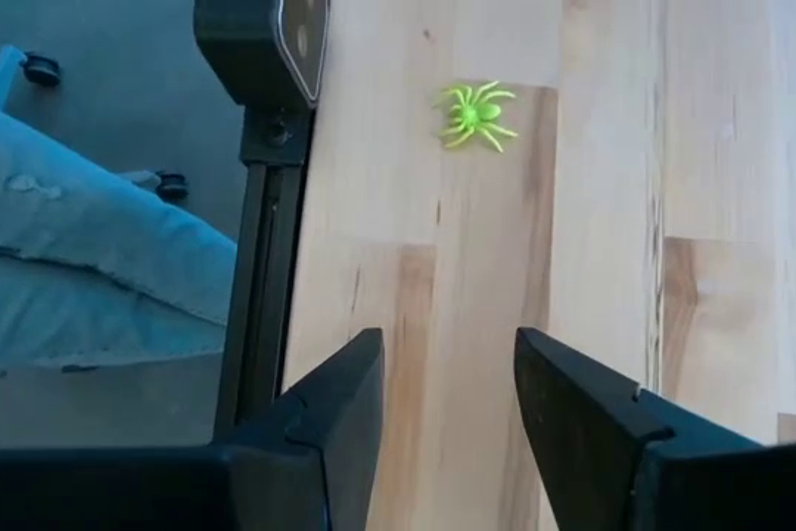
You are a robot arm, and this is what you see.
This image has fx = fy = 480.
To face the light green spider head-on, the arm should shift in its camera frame up.
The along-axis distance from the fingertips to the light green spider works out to 10.0 cm.
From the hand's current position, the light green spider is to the right.
